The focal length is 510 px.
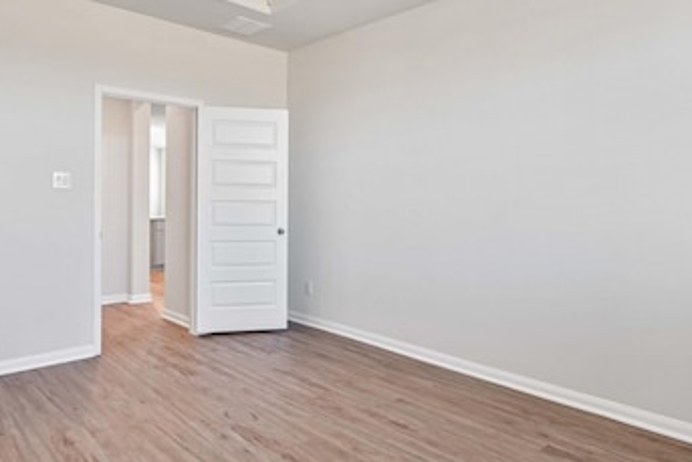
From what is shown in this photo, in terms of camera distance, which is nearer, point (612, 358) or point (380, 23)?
point (612, 358)

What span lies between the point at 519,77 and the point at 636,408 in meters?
2.10

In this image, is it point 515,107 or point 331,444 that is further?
point 515,107

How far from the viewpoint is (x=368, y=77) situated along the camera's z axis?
443 cm

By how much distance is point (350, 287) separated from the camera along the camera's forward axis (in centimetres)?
468

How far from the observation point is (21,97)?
349 cm

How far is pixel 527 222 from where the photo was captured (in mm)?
3421

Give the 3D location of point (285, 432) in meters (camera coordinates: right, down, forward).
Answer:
(-0.33, 1.07, 2.79)

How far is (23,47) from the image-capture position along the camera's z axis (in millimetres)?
3491

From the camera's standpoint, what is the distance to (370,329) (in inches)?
177

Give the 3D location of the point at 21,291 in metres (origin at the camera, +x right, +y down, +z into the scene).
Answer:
(-2.32, 0.42, 3.59)

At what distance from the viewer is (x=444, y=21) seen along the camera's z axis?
149 inches

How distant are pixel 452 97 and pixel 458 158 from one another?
0.46 m

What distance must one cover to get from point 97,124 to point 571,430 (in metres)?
3.83

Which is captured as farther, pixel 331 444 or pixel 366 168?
pixel 366 168

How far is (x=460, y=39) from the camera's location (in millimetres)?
3709

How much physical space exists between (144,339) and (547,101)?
3717 mm

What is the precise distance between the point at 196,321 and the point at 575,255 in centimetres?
313

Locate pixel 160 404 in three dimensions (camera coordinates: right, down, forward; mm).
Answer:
(-1123, 1036, 3101)

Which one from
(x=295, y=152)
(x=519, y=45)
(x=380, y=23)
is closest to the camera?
(x=519, y=45)

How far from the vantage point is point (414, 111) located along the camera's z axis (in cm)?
408

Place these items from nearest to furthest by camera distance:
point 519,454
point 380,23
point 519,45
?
1. point 519,454
2. point 519,45
3. point 380,23

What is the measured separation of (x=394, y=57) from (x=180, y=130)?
228cm
